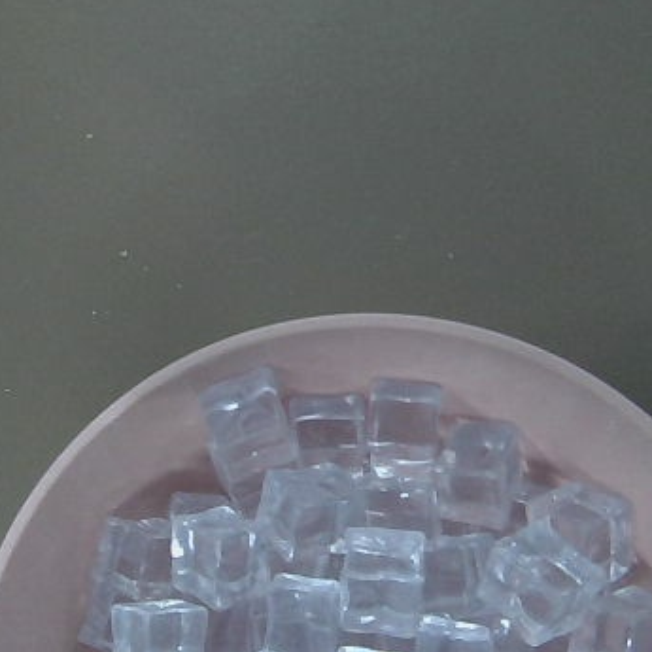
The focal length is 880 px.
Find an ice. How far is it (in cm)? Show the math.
Position in the image: (159, 634)
Edge pixels: (115, 647), (203, 650)
Apparent span = sqrt((203 - 115)^2 + (650 - 647)^2) = 88 px
Real span: about 2.5 cm
Distance from the camera = focal length * real span / apparent span = 880 * 2.5 / 88 = 25.0 cm
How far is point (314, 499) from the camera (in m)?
0.250
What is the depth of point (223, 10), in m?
0.339
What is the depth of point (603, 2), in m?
0.325
